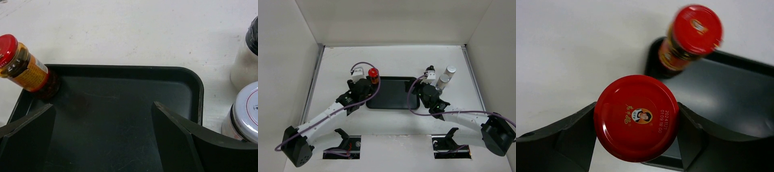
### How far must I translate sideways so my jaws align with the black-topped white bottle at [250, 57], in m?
right: 0.163

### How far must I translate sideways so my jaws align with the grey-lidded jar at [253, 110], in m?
right: 0.136

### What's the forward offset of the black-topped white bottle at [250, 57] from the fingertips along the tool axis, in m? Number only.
0.074

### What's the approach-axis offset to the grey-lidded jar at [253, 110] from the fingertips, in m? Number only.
0.007

